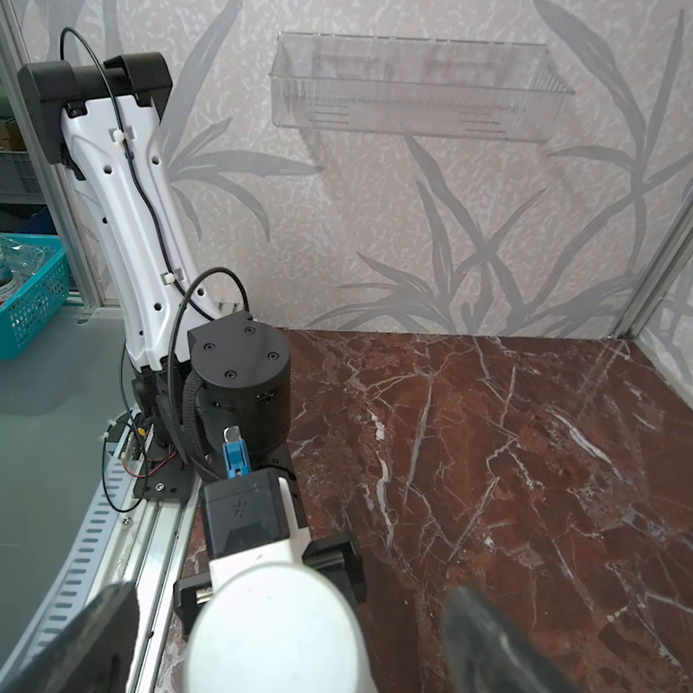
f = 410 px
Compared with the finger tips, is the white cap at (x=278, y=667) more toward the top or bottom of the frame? bottom
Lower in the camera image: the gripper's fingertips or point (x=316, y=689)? point (x=316, y=689)
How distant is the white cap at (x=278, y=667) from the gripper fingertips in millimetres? about 13 millimeters
